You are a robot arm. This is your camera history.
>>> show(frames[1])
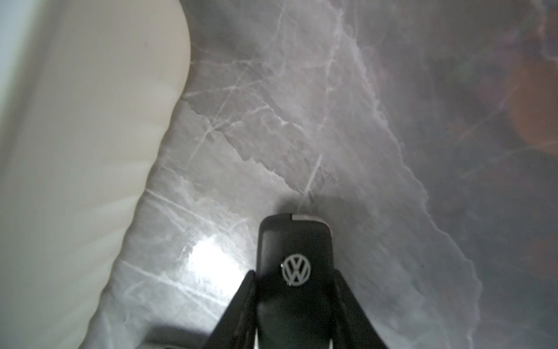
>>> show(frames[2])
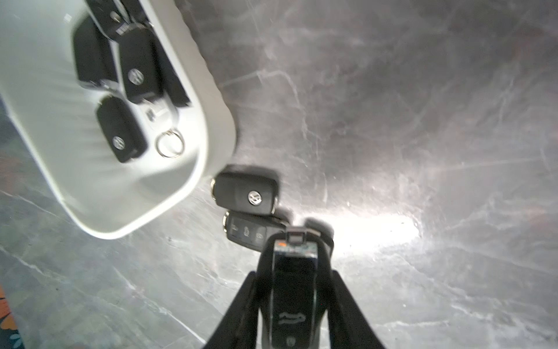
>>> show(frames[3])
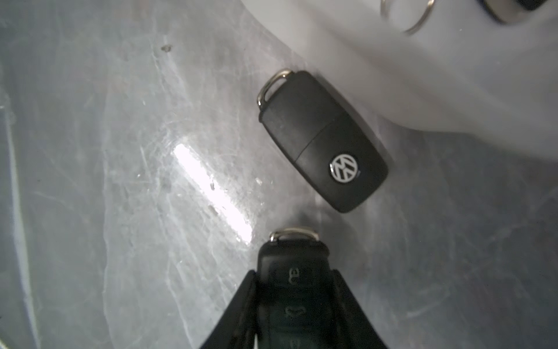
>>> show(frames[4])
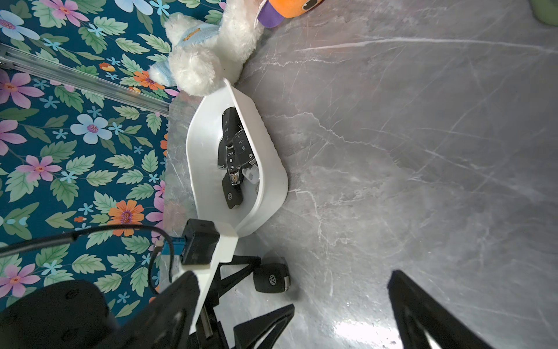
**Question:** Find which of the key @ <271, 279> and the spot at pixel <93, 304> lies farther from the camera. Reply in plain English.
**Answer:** Probably the key @ <271, 279>.

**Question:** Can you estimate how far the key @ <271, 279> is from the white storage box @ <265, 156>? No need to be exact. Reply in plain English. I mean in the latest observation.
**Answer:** Approximately 156 millimetres.

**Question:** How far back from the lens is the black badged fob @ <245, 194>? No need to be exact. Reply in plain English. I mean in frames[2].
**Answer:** It's roughly 181 millimetres from the lens.

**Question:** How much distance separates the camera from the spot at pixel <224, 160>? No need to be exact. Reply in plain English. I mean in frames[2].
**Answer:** 171 millimetres.

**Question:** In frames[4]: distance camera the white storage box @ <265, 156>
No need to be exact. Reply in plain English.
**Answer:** The depth is 253 millimetres.

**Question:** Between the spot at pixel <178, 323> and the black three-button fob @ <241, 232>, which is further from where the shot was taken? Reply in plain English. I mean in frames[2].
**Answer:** The spot at pixel <178, 323> is further.

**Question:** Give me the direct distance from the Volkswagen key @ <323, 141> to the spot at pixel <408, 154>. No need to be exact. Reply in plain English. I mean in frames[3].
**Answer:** That's roughly 48 millimetres.

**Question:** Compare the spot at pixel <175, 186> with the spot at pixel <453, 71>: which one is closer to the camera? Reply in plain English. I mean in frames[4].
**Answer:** the spot at pixel <453, 71>

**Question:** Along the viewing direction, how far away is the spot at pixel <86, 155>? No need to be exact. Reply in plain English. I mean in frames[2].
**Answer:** Somewhere near 194 millimetres.

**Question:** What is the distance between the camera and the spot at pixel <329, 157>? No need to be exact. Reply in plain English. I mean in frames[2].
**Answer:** Roughly 174 millimetres from the viewpoint.

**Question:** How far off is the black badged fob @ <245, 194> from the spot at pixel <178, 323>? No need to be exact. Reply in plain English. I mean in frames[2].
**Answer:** About 201 millimetres.

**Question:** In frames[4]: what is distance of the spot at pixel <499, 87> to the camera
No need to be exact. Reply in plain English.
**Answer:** Maybe 157 millimetres.

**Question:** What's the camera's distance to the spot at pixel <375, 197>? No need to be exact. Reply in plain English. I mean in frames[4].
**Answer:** Its depth is about 207 millimetres.

